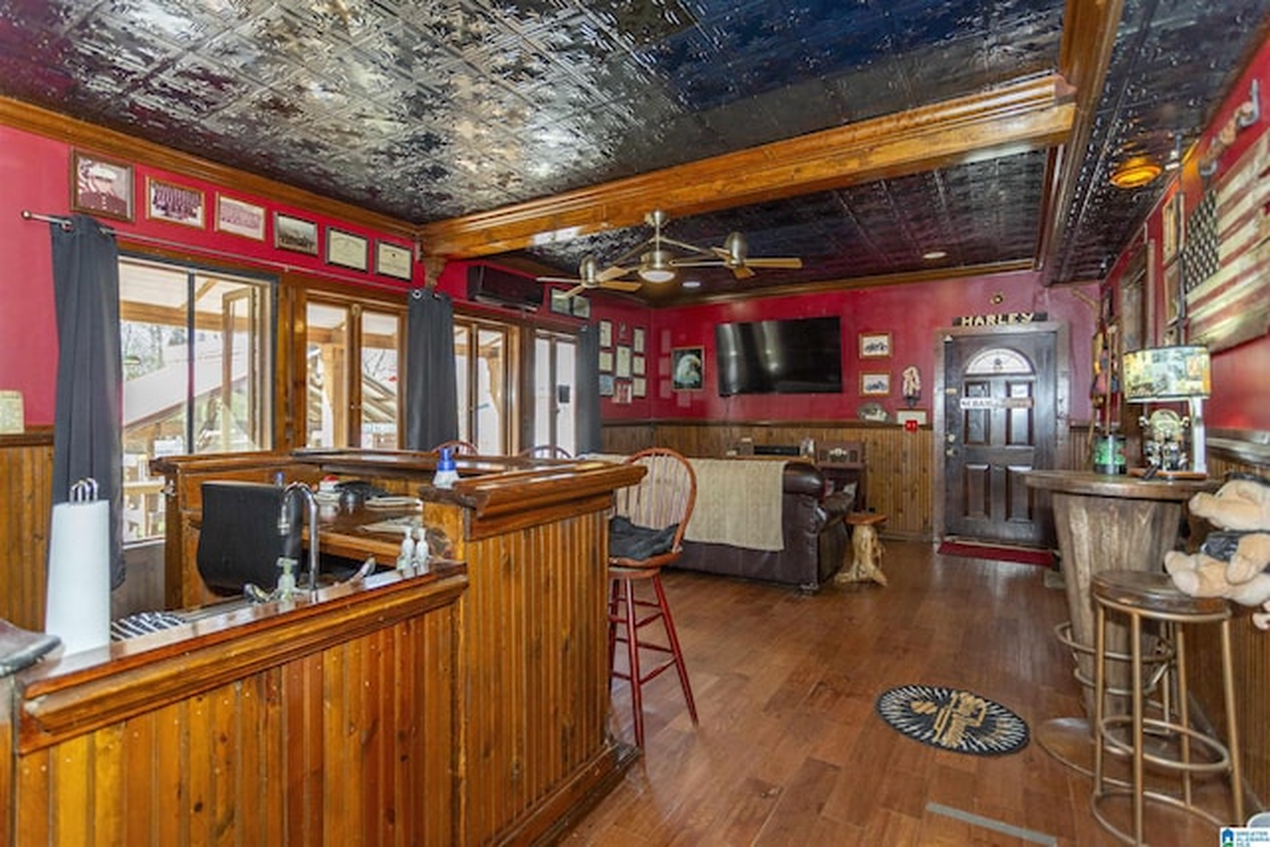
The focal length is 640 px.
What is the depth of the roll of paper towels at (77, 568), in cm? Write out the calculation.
Edge pixels: (77, 502), (77, 654)
Physical size ≈ 23.4 cm
Size in the image = 654 - 502 = 152 px
Distance from the camera = focal length · physical size / size in the image = 640 · 23.4 / 152 = 98.5 cm
